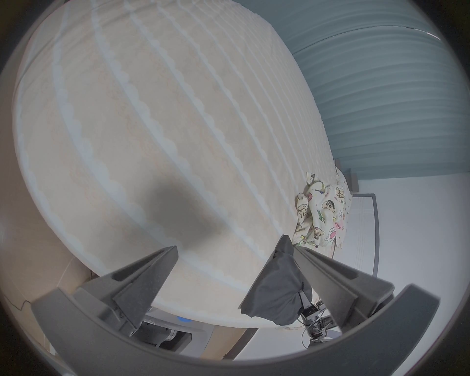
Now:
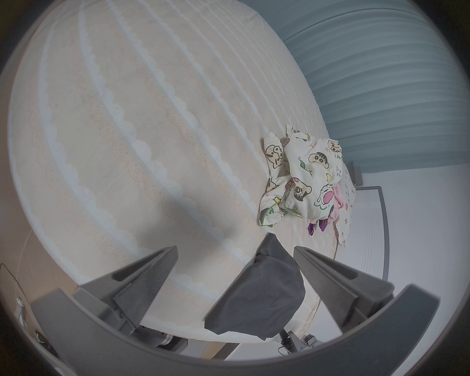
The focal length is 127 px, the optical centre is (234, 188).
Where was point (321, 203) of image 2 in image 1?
[328, 238]
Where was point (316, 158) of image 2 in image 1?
[327, 204]
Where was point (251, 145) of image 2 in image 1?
[291, 207]
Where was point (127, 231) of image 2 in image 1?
[247, 282]
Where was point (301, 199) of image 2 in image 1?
[317, 238]
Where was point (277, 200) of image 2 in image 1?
[303, 237]
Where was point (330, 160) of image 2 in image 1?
[336, 206]
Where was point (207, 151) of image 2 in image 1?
[275, 224]
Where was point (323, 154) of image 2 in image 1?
[332, 201]
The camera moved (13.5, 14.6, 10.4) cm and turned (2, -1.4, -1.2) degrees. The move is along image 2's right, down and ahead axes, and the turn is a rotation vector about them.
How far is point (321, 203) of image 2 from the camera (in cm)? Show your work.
In image 1: (328, 238)
Lens distortion: too large to triangulate
Estimated depth ≈ 20.7 cm
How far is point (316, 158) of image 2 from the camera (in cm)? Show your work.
In image 1: (327, 204)
Lens distortion: too large to triangulate
Estimated depth ≈ 25.3 cm
